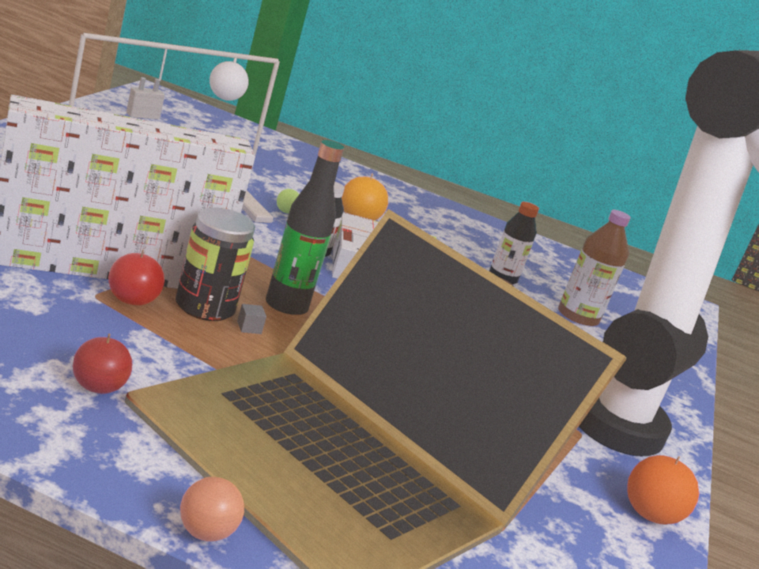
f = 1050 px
[request] Estimate the real-world distance between the charger seen at (145, 101) and the spot at pixel (18, 547). (in metres) Reply in plain English.
[reply] roughly 0.81 m
[request] What's the distance to the charger seen at (145, 101) from the camera position? (in metres) Reply in plain English.
[reply] It's 1.50 m away.
[request] Which of these is closer to the viewer: the bottle seen at (306, 236) or the ball seen at (228, 81)? Reply in plain English.
[reply] I'd say the bottle.
